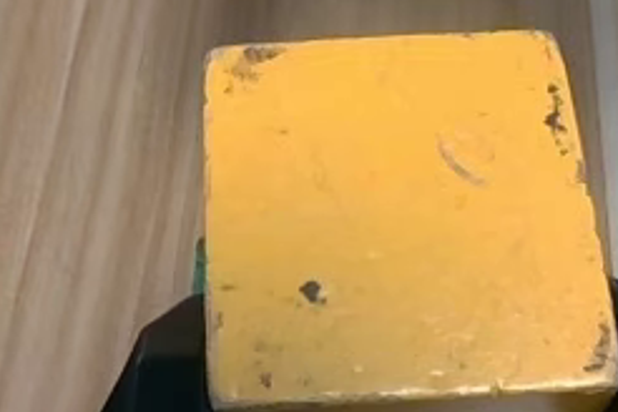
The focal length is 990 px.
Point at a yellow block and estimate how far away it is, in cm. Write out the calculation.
Position in the image: (413, 327)
Edge pixels: (206, 268), (598, 249)
Span in pixels = sqrt((598 - 206)^2 + (268 - 249)^2) = 392 px
Actual span: about 3.7 cm
Distance from the camera = focal length * actual span / span in pixels = 990 * 3.7 / 392 = 9.3 cm
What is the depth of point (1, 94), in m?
0.262
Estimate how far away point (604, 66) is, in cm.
24.7
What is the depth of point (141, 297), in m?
0.230
